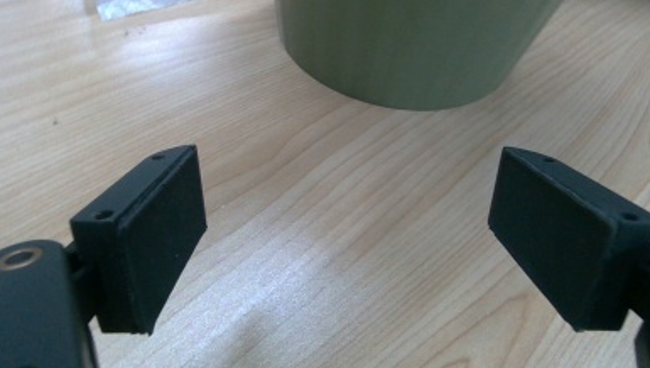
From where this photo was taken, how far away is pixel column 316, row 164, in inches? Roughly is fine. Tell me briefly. The camera is separated from pixel column 316, row 164 by 7 inches.
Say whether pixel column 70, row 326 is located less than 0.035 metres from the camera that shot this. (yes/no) no
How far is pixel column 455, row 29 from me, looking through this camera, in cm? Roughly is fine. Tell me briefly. Pixel column 455, row 29 appears at a camera distance of 16 centimetres.
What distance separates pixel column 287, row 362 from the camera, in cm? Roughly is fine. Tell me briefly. The range from the camera to pixel column 287, row 362 is 14 centimetres.
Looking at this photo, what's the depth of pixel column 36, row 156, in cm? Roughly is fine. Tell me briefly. The depth of pixel column 36, row 156 is 18 centimetres.
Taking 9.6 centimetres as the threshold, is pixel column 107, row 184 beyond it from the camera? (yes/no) yes
